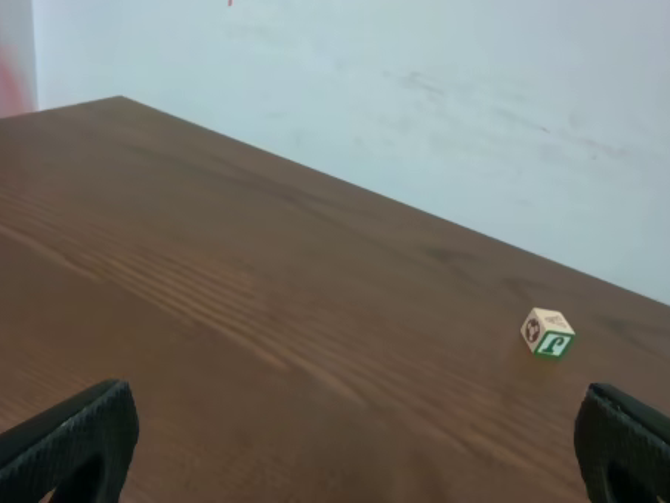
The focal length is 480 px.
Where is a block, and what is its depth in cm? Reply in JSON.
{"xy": [547, 332], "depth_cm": 41.3}
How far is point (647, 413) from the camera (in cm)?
7.8
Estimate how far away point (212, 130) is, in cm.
69.2
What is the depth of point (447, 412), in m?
0.341
